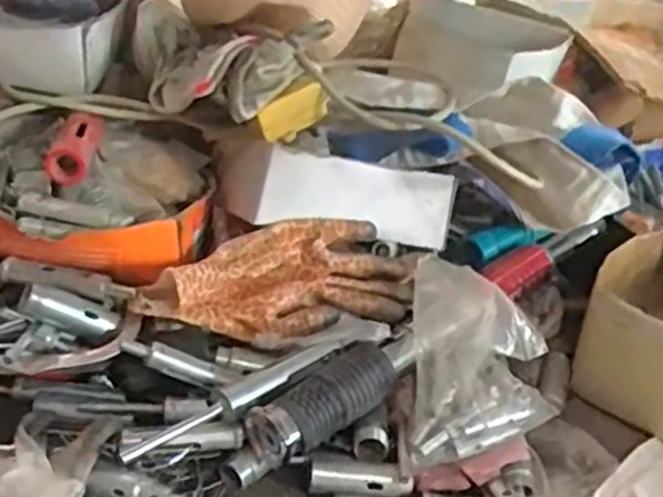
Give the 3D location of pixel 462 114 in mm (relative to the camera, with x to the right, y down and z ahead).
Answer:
(105, -108, 626)

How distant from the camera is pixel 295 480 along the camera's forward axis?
20.47 inches

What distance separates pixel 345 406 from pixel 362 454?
0.147ft

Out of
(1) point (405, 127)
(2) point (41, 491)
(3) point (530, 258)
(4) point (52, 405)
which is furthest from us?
(3) point (530, 258)

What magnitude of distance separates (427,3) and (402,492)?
51.9 cm

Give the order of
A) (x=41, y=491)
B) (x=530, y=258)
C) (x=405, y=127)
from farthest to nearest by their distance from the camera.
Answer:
(x=530, y=258) > (x=405, y=127) > (x=41, y=491)

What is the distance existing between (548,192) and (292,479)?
0.30 meters

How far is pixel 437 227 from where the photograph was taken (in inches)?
25.07

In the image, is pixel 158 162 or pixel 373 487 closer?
pixel 373 487

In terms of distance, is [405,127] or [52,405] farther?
[405,127]

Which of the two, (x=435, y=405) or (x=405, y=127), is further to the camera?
(x=405, y=127)

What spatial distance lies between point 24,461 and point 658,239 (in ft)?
1.78

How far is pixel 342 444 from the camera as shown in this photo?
53.7cm

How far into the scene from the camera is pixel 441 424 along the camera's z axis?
51.3cm

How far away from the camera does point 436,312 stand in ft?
1.87

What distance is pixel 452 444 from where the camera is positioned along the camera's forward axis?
1.676 feet

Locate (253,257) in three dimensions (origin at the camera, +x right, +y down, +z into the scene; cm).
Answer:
(-5.8, 0.7, 55.7)

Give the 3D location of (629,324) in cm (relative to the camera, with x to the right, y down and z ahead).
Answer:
(22.2, 5.7, 58.3)

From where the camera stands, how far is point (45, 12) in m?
0.58

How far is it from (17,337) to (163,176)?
0.17m

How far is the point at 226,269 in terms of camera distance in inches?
21.15

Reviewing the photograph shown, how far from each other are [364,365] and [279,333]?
0.07m

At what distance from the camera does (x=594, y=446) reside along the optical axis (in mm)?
553
